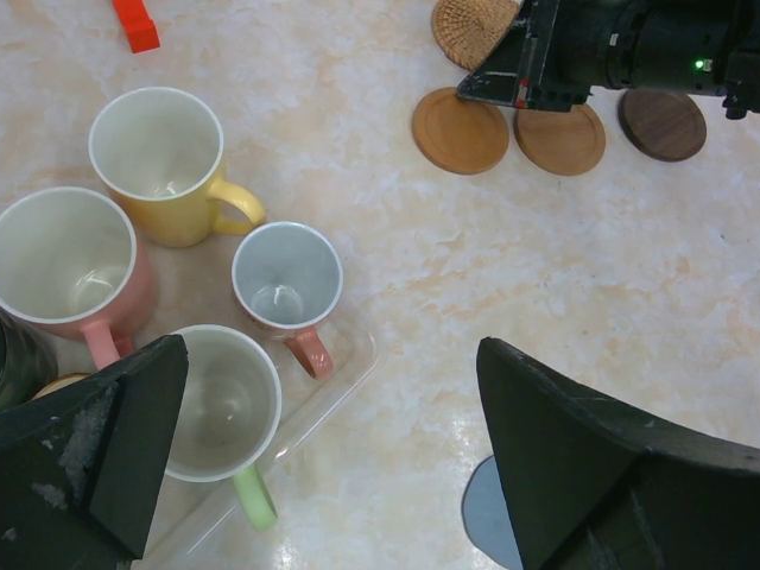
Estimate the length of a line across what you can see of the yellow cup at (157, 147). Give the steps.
Real size ~ 11.1 cm
Opposite edges: (129, 92), (204, 238)
Size in the image = sqrt((204 - 129)**2 + (238 - 92)**2) = 164 px
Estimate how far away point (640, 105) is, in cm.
50.4
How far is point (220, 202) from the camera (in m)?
0.352
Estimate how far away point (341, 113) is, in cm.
45.9
